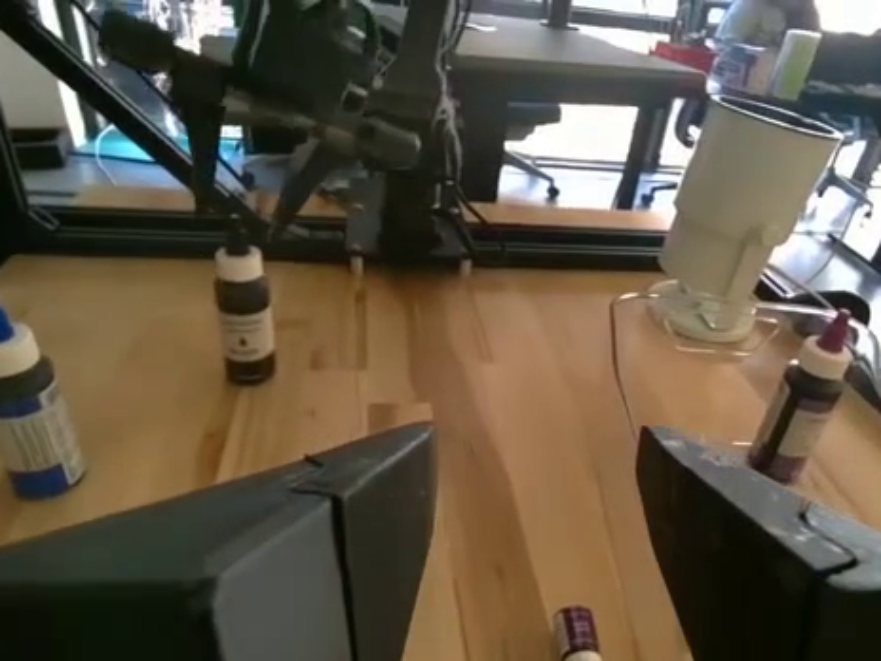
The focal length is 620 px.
Measure how far the small purplish-capped bottle at pixel 576,642 is from the gripper's fingertips. I need it in millimetres. Reply in plain English. The fingertips are 210 mm from the small purplish-capped bottle at pixel 576,642.
Is the blue-capped bottle at pixel 23,407 still farther away than 300 mm along the line the tool tip is pointing? no
Which direction and how far sideways to align the fingertips with the blue-capped bottle at pixel 23,407? I need it in millimetres. Reply in plain English. Looks like 241 mm to the left.
